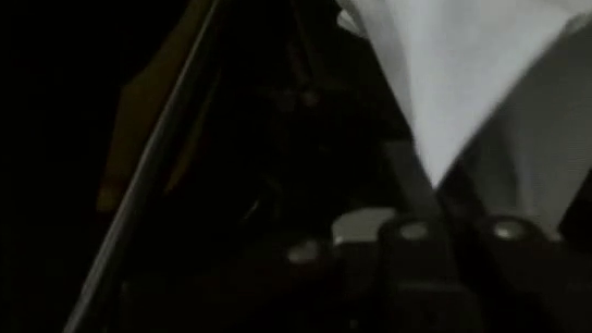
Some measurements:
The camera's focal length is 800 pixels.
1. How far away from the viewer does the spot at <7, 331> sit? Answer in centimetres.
44.5 cm.
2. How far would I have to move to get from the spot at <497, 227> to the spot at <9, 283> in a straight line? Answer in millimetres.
372 mm.
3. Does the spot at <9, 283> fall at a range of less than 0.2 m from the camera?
No.
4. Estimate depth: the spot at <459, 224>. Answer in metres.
0.137 m.
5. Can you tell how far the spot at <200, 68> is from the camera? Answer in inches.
16.5 in.
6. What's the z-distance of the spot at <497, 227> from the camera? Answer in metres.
0.131 m.
